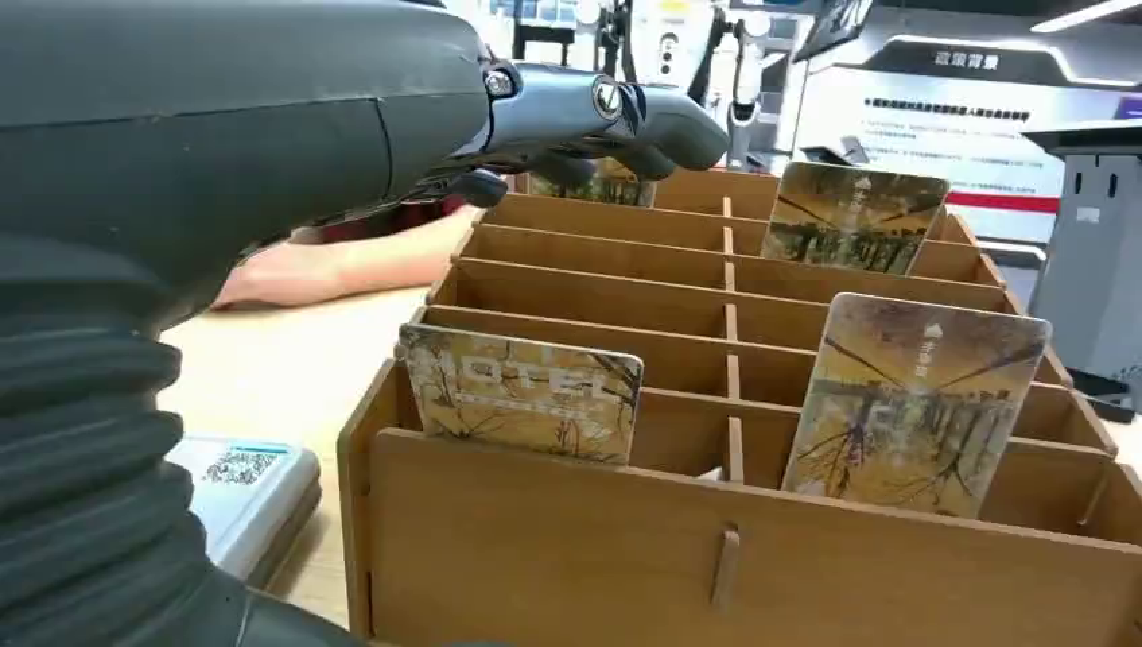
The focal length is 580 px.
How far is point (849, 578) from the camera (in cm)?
13.2
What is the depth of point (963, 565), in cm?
12.7
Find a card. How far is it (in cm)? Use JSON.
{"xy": [925, 367], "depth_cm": 13.9}
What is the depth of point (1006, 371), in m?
0.14
